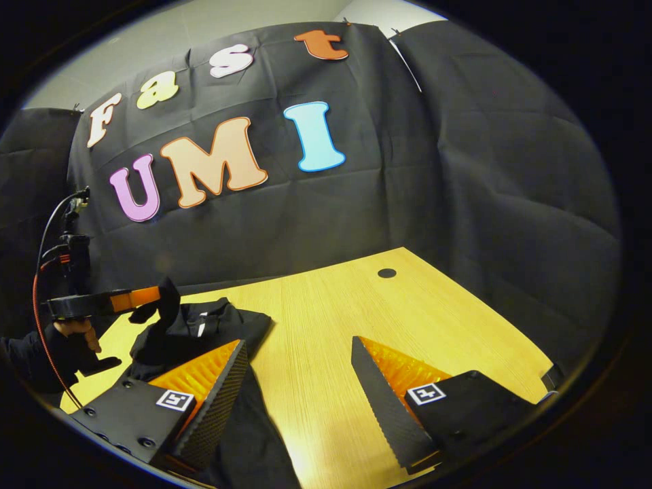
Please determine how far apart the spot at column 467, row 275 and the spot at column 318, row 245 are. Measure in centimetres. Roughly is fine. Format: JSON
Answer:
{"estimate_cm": 66}
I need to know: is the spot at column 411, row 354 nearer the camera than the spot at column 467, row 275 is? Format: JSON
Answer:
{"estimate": true}
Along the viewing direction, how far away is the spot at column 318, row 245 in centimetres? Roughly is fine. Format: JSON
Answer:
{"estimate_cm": 83}
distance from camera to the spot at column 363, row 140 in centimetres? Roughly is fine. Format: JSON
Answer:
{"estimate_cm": 73}
